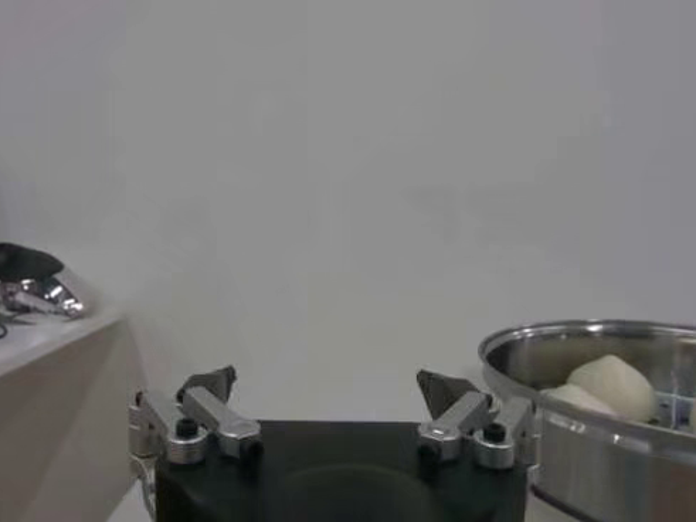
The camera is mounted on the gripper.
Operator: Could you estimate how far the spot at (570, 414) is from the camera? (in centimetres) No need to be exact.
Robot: 29 cm
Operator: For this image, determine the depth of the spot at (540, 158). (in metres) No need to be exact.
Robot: 0.69 m
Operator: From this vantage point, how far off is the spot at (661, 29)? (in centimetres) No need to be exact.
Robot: 67 cm
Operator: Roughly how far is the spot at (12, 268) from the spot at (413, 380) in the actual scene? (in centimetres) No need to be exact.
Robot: 63 cm
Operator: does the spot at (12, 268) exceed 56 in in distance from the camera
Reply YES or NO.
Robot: NO
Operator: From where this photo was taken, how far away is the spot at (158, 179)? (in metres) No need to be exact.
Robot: 0.71 m
